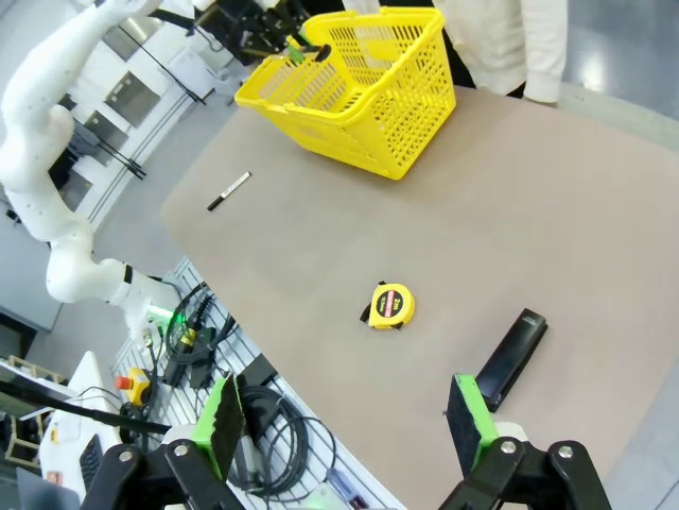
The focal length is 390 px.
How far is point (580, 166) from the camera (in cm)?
45.9
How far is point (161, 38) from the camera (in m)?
3.500
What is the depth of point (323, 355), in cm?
54.8
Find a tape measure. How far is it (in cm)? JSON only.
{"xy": [389, 305], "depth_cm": 50.1}
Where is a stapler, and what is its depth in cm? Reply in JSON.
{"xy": [512, 358], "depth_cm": 36.9}
